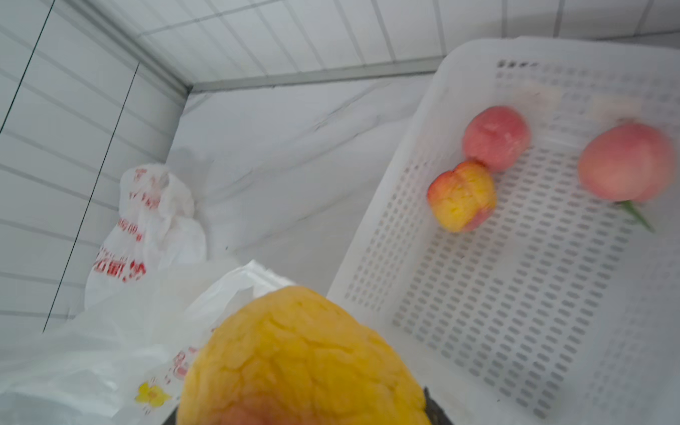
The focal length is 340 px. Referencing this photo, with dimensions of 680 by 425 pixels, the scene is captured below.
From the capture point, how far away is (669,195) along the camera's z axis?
13.69 inches

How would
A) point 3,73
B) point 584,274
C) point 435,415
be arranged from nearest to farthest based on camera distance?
point 435,415
point 584,274
point 3,73

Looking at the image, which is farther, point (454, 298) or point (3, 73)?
point (3, 73)

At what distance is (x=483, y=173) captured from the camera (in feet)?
1.25

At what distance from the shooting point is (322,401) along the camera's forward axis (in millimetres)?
69

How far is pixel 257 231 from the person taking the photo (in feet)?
1.84

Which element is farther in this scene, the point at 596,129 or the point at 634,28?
the point at 634,28

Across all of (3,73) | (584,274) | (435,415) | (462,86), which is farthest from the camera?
(3,73)

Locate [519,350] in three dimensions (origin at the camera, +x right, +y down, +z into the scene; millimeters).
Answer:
(186, 136, 370)

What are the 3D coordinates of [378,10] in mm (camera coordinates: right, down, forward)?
(49, -254, 477)

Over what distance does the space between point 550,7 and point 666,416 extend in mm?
385

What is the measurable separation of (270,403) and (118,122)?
779mm

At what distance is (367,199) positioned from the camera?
49.6cm

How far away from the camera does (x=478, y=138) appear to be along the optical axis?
0.40 meters

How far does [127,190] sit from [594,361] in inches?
28.09

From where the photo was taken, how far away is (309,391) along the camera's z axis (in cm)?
7.0

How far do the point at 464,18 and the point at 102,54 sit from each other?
651 mm

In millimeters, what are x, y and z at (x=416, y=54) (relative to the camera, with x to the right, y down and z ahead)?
(111, -219, 529)

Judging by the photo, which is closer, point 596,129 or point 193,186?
point 596,129

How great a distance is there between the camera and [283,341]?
7.5 cm

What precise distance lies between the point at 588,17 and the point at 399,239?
1.027 ft

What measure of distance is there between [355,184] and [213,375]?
0.45 m

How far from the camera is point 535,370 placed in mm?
360
